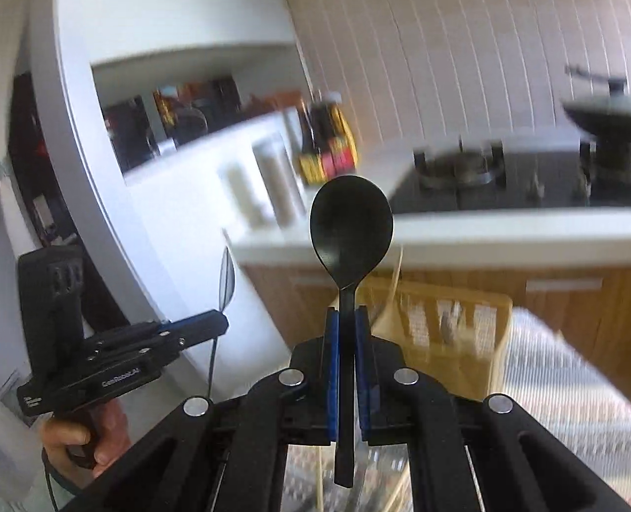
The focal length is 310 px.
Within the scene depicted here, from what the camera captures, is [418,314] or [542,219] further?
[542,219]

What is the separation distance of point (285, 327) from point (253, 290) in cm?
13.9

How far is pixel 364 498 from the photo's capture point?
252 millimetres

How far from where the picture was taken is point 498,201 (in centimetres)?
48.2

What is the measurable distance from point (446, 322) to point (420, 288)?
51 millimetres

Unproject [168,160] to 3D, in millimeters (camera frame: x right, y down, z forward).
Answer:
(-313, -196, 565)

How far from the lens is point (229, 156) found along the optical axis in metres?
0.707

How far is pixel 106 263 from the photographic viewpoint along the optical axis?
569 mm

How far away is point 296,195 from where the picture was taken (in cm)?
66.2

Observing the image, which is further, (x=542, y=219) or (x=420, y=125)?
(x=420, y=125)

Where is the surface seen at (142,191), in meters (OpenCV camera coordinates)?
(-0.341, -0.122, 0.519)

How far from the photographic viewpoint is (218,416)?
70mm

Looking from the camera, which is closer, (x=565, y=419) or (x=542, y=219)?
(x=565, y=419)

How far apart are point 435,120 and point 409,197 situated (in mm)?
427

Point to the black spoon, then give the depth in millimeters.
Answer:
[351,230], 123 millimeters

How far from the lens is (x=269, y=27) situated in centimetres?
78.8

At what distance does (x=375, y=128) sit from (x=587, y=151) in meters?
0.694

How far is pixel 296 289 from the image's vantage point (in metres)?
0.692
